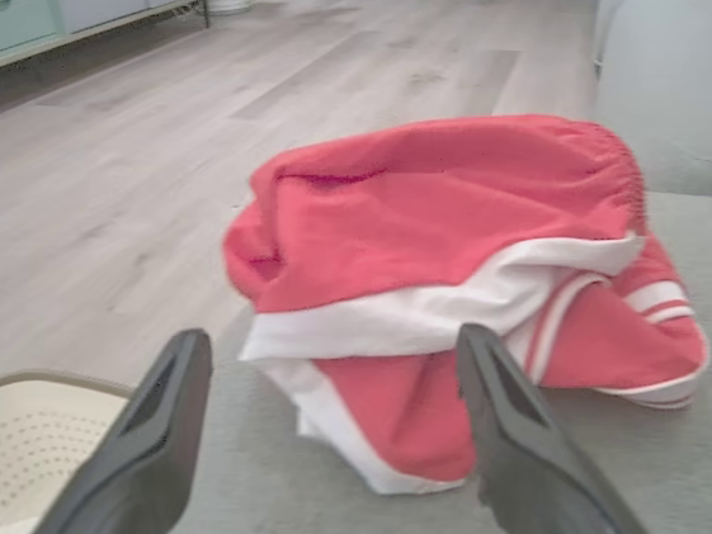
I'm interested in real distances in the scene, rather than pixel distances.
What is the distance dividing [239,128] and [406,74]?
67.9 centimetres

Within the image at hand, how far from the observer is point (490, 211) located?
23.9 centimetres

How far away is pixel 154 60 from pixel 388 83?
102.8 cm

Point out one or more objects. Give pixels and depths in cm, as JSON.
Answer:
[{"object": "garment", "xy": [463, 286], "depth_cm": 22.7}]

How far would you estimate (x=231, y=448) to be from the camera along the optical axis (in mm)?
266

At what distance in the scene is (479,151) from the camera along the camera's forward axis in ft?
0.823

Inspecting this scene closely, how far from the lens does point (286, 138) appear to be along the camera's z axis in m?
1.636

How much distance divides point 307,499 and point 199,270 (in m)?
0.897

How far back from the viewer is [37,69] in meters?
2.413

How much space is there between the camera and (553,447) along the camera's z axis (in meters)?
0.077

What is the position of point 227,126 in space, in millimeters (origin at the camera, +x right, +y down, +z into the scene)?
(-357, -392, 1729)

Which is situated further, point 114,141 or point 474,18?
point 474,18

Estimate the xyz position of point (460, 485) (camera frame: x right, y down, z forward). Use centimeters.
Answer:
(3.9, 8.2, 23.1)

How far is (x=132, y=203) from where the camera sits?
1331mm

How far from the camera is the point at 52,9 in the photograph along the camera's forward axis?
6.796 feet

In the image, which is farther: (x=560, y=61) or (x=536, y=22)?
(x=536, y=22)

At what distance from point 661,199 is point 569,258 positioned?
25.4 centimetres

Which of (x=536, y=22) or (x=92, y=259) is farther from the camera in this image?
(x=536, y=22)
